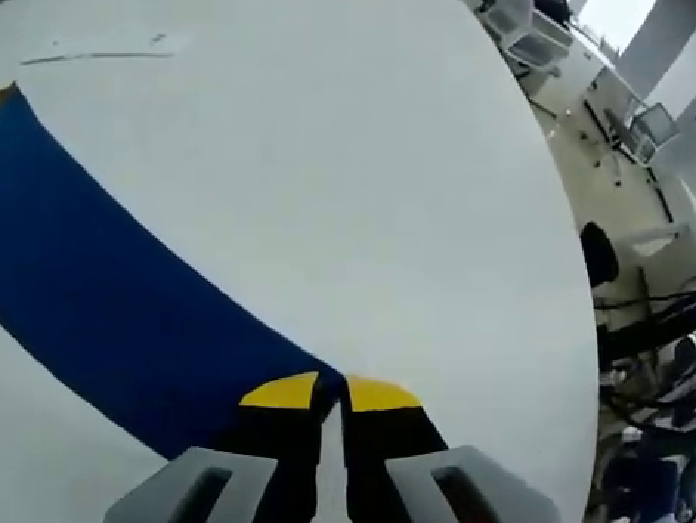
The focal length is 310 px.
[request] How far away does the spot at (x=480, y=334) sit from the point where this was shot, in cm? A rough figure will do. Tell me briefly.
[reply] Maybe 18cm.
[request] How far away does the spot at (x=540, y=194) sit from the point where this was shot, in cm? A rough figure will do. Tell me briefly.
[reply] Maybe 26cm.
[request] How far away does the spot at (x=559, y=424) sit from the point where this was shot, in cm? A rough figure will do. Tell me briefly.
[reply] Maybe 17cm.
[request] How far away does the spot at (x=127, y=274) sit from the point where this was shot, in cm? A rough figure will do. Tell me briefly.
[reply] Maybe 14cm.
[request] How far away does the spot at (x=441, y=274) sit from the point where this was shot, in cm? A rough figure will do. Tell me briefly.
[reply] Maybe 19cm.
[request] How far away does the spot at (x=537, y=226) sit from the point where this was shot, in cm? A rough figure will do. Tell me briefly.
[reply] Maybe 24cm.
[request] Work out how far the spot at (x=76, y=189) is from the camera's viewpoint. I need it in cm. A rough figure will do. Tell me briefly.
[reply] The camera is 15cm from the spot at (x=76, y=189).
